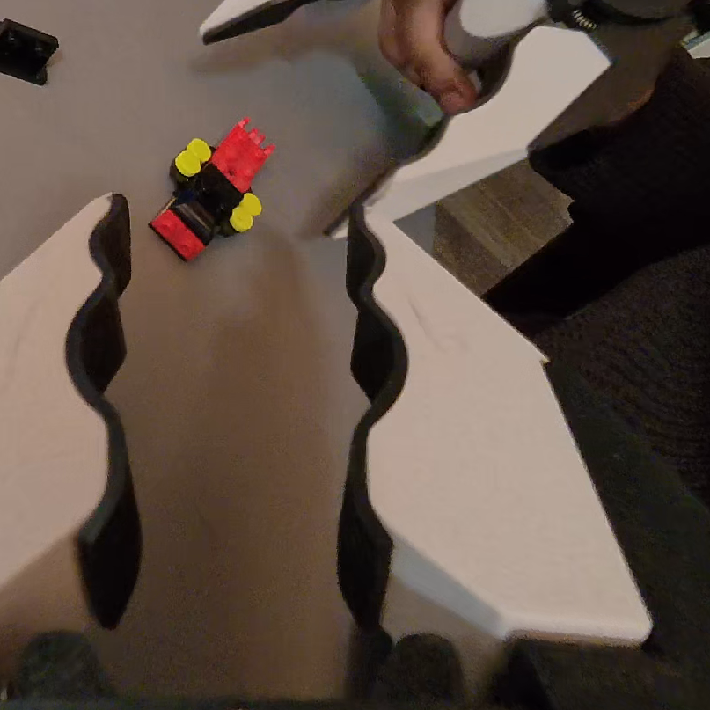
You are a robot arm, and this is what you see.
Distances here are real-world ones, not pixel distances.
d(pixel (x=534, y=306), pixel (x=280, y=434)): 22 cm
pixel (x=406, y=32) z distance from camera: 27 cm
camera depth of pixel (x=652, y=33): 23 cm
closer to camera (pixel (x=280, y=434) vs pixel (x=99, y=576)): pixel (x=99, y=576)
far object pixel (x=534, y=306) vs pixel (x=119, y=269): pixel (x=534, y=306)
